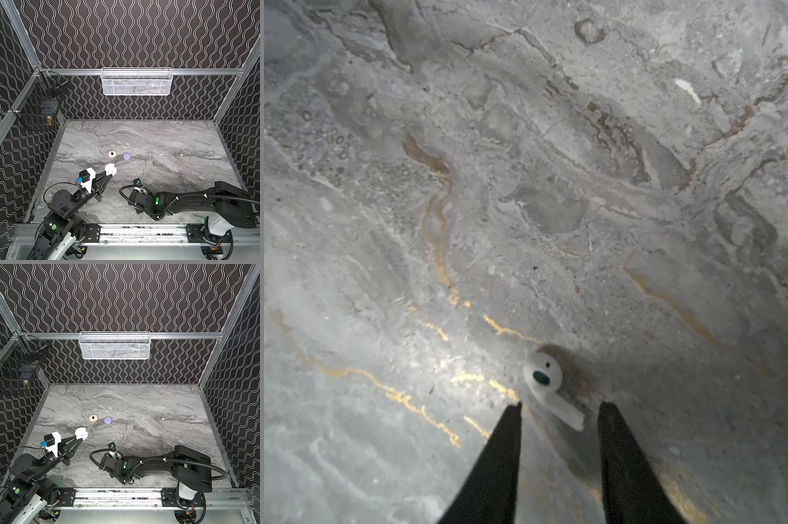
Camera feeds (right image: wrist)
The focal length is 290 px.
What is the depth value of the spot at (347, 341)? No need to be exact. approx. 14 centimetres
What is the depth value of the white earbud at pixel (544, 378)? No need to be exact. approx. 11 centimetres
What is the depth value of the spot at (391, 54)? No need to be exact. approx. 14 centimetres
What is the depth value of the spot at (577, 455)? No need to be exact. approx. 12 centimetres
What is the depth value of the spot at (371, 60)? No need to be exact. approx. 15 centimetres
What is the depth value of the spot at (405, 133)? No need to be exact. approx. 14 centimetres
